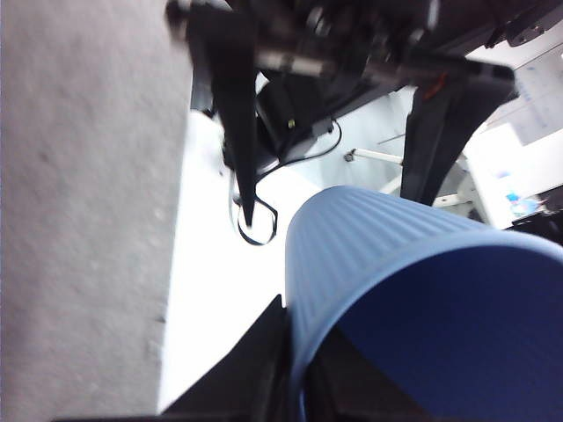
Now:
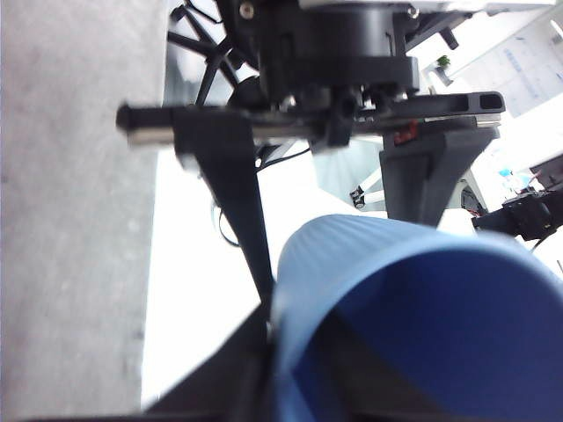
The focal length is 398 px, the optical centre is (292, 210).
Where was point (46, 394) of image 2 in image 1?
[73, 367]
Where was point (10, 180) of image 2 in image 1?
[49, 159]
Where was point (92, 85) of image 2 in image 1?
[128, 76]
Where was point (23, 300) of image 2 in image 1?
[56, 275]
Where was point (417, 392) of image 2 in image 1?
on the gripper
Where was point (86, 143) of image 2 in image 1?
[120, 131]
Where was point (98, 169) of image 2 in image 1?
[130, 156]
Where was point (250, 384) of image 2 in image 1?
on the gripper
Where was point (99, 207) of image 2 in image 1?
[130, 192]
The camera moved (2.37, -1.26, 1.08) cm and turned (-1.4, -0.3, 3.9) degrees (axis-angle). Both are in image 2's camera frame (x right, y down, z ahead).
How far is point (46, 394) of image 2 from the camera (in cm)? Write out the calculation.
In image 1: (73, 367)
Lens distortion: small
With the camera's turn undone = (73, 367) rotated by (1.4, 0.3, -3.9) degrees = (89, 370)
Shift in x = 89 − 46 = 43 px
Pixels from centre = 89 − 292 = -203 px
Depth = (focal length × move right − pixels from centre × move ahead) ÷ shift = (398 × 2.37 − (-203) × 1.08) ÷ 43 = (943.26 − (-219.24)) ÷ 43 = 1162.5 ÷ 43 = 27.0 cm
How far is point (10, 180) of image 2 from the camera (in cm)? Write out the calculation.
In image 1: (49, 159)
Lens distortion: small
With the camera's turn undone = (49, 159) rotated by (1.4, 0.3, -3.9) degrees = (48, 166)
Shift in x = 48 − 10 = 38 px
Pixels from centre = 48 − 292 = -244 px
Depth = (focal length × move right − pixels from centre × move ahead) ÷ shift = (398 × 2.37 − (-244) × 1.08) ÷ 38 = (943.26 − (-263.52)) ÷ 38 = 1206.78 ÷ 38 = 31.8 cm
